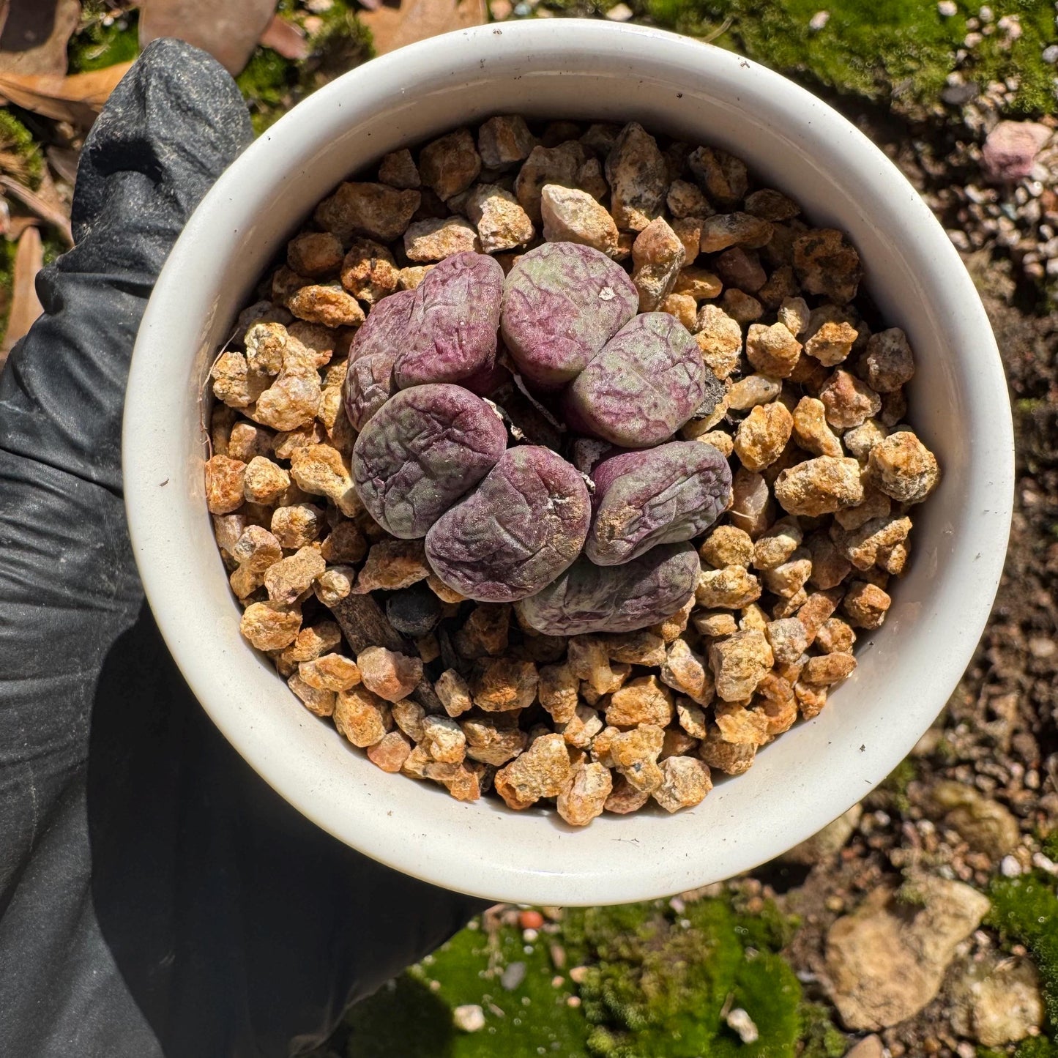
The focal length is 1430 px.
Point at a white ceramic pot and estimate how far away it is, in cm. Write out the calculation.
Location: (777, 159)
Edge pixels: (346, 76), (803, 838)
Size in pixels = √((803 - 346)² + (838 - 76)²) = 889 px
True size ≈ 8.9 cm
Distance = focal length × true size / size in pixels = 1430 × 8.9 / 889 = 14.3 cm
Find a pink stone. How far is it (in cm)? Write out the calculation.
Location: (1012, 149)
Edge pixels: (985, 175), (1045, 125)
Size in pixels = √((1045 - 985)² + (175 - 125)²) = 78 px
True size ≈ 1.1 cm
Distance = focal length × true size / size in pixels = 1430 × 1.1 / 78 = 20.2 cm
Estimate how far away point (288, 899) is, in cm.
18.7
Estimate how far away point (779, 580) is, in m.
0.150
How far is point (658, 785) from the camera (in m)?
0.149
